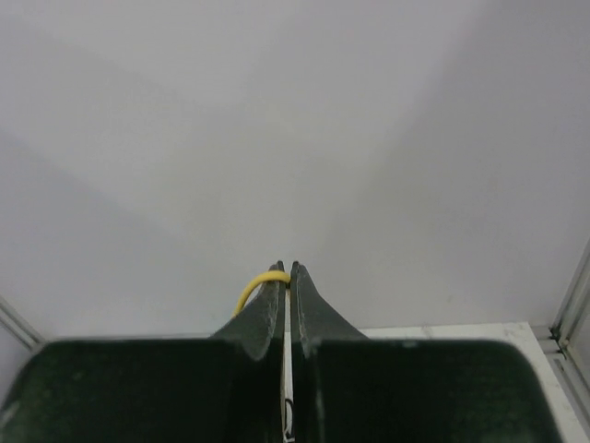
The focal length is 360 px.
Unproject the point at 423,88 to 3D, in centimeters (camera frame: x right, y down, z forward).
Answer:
(16.6, -17.1, 45.6)

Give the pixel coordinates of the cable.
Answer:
(252, 288)

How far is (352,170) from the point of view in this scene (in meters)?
0.538

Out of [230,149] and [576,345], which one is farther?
[576,345]

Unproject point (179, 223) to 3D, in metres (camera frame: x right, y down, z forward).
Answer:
(-0.201, 0.003, 0.636)

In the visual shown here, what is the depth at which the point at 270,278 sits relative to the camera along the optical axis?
12.6 cm

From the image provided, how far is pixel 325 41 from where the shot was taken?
435mm

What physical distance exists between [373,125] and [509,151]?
19.3 centimetres

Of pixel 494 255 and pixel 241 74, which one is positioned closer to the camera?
pixel 241 74

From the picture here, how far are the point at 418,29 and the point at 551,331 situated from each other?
25.10 inches

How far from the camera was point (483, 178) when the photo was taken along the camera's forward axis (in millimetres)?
525

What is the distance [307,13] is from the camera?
1.374ft

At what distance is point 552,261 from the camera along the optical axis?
1.996 ft

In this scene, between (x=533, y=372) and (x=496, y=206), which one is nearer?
(x=533, y=372)

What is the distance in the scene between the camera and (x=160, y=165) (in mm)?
566

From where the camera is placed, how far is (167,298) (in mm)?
770

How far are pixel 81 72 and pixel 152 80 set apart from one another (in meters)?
0.100

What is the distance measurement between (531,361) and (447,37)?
0.577 metres
